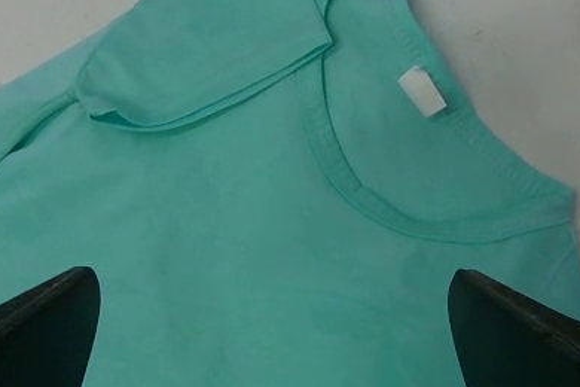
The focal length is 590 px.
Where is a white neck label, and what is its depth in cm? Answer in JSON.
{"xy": [421, 91], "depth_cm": 30.8}
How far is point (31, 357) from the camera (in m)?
0.111
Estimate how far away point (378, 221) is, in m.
0.313
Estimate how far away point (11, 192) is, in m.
0.394
